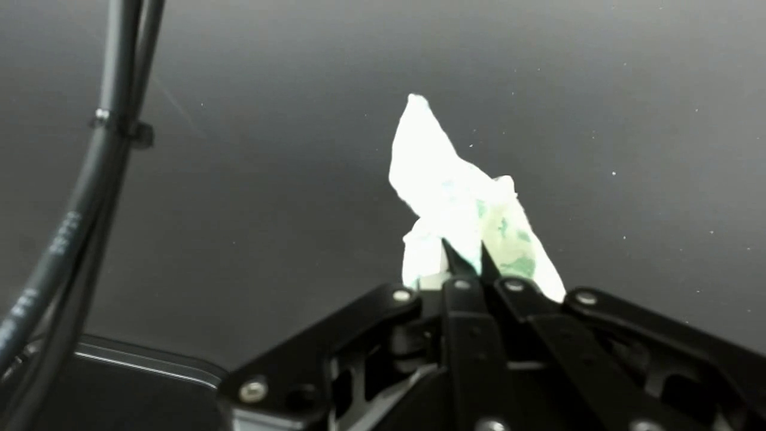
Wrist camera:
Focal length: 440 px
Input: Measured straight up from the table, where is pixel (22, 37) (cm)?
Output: Approx. 0.0 centimetres.
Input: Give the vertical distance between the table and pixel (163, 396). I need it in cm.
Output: Approx. 3.1 centimetres.
